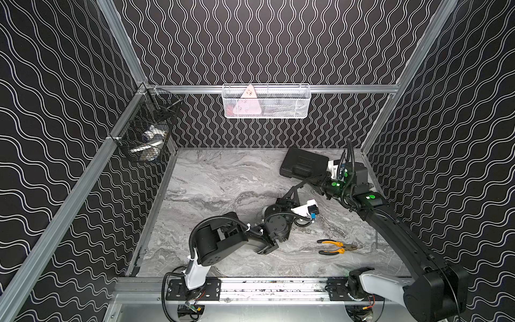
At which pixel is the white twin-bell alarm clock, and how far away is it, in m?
(278, 225), 0.635 m
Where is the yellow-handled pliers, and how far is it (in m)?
(343, 247), 0.860 m
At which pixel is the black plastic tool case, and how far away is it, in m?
(297, 163), 1.090 m
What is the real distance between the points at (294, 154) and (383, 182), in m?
0.502
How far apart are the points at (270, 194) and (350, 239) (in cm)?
41.5
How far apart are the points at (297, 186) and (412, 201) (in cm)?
52.3
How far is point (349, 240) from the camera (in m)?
0.883
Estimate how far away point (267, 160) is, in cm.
117.5
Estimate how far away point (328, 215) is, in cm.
95.8
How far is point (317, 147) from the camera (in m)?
1.275
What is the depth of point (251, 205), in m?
0.992
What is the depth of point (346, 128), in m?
1.156
